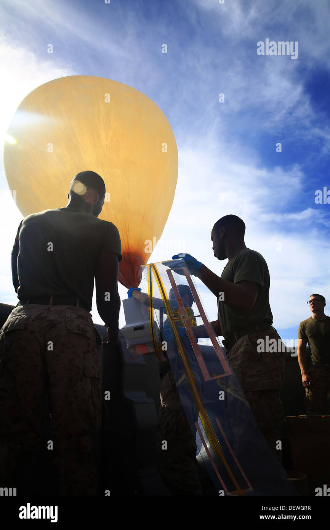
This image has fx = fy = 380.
Between the white equipment box at 138,326 and the inflated balloon at 100,148, which is nearer the lens?
Answer:
the white equipment box
Between the standing man in background at 244,323 and the point at 25,320, which is further from where the shot was taken?
Answer:
the standing man in background at 244,323
camera to the blue latex glove at 188,262 distance pls
Answer:
approx. 2.63 m
distance from camera to the clear plastic tarp at 208,387?
Answer:
approx. 2.31 m
Estimate the distance that separates the point at 64,338 and the blue latex glove at 188,262.
Answer:
approx. 1.03 m
